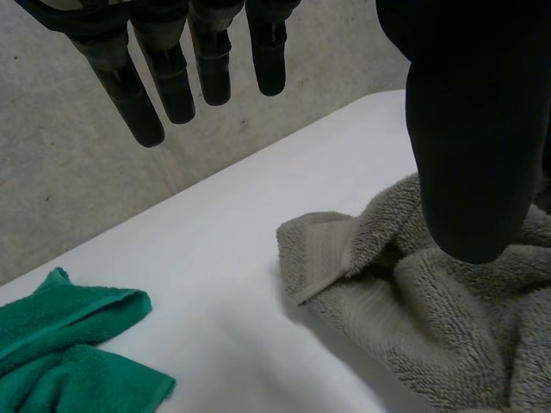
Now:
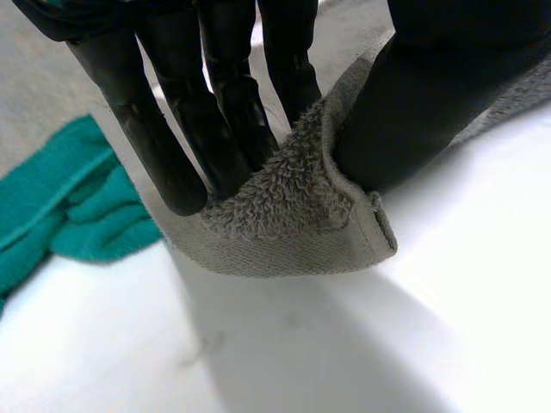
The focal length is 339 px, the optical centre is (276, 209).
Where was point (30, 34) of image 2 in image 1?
out of view
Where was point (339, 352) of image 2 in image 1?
out of view
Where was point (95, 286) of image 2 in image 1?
out of view
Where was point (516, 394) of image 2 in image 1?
out of view
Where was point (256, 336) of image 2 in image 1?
out of view
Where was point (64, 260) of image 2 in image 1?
out of view
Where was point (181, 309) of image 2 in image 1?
out of view
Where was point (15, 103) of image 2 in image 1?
out of view
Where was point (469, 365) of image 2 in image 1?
out of view
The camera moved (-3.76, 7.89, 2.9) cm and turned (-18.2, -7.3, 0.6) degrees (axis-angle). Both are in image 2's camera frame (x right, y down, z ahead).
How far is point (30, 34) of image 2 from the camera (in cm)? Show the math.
In image 1: out of view, so can't triangulate
Depth ~ 51.9 cm
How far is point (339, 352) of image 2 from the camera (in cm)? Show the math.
In image 1: out of view, so can't triangulate
Depth ~ 14.3 cm
